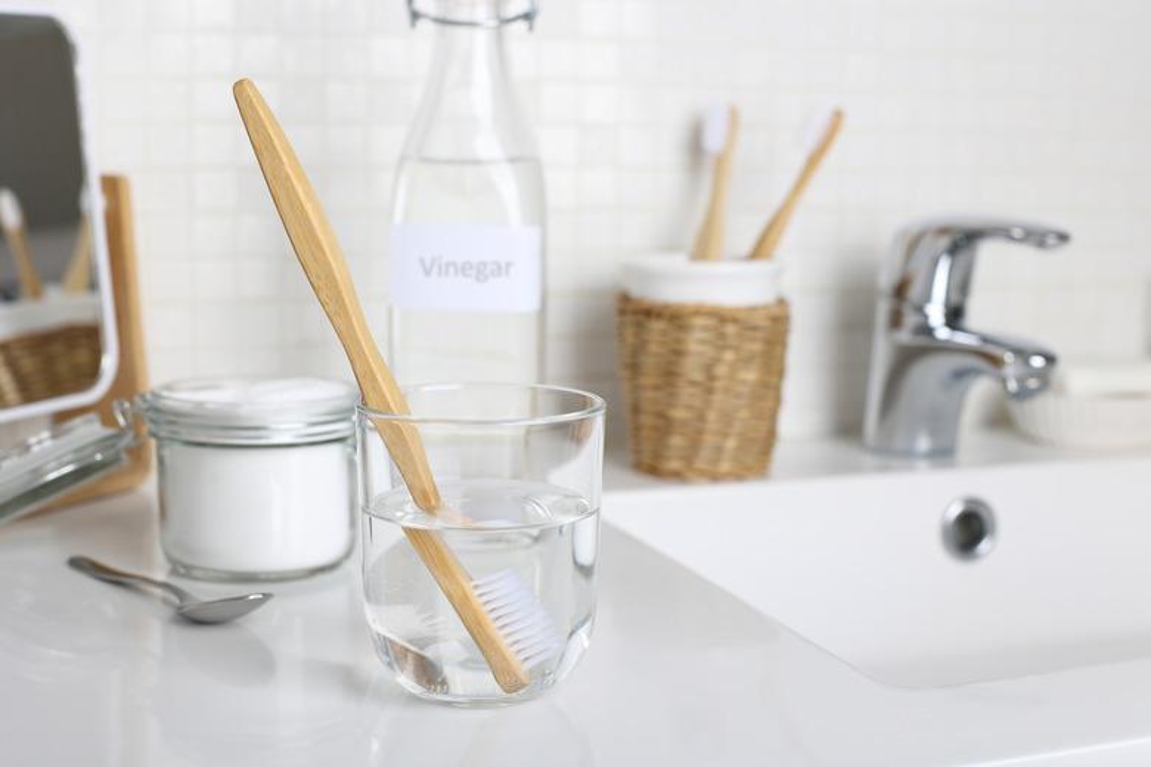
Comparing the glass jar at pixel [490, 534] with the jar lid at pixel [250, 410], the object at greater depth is the jar lid.
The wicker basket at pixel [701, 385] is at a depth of 97.9 cm.
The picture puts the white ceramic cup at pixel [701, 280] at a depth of 97.3 cm.
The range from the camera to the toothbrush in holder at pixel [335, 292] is 65.8 cm.
